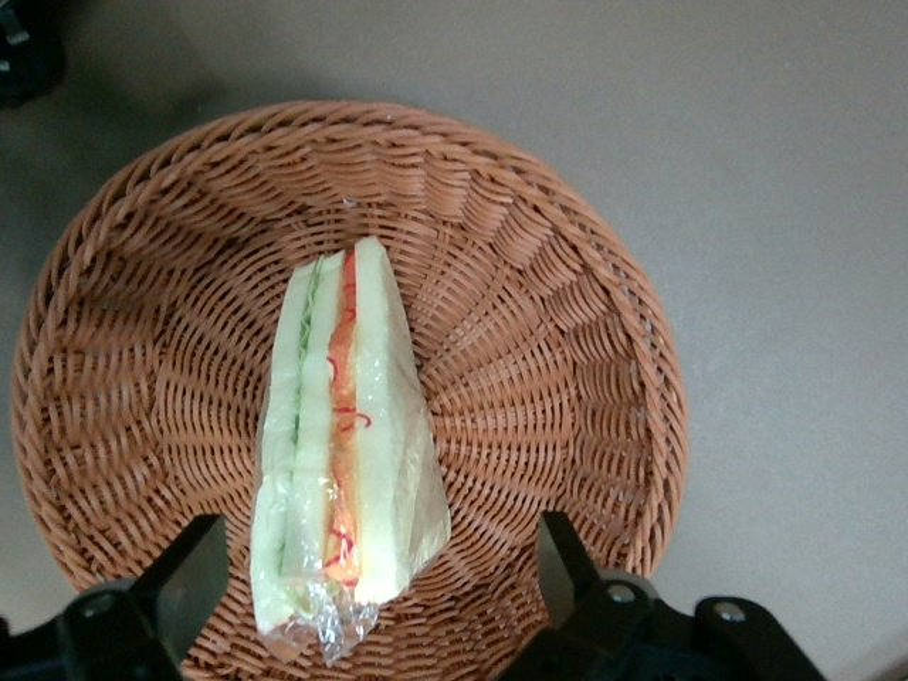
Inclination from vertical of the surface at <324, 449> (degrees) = 50
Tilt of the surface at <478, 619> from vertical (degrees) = 36
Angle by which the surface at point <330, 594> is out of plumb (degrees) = 81
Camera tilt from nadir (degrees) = 11
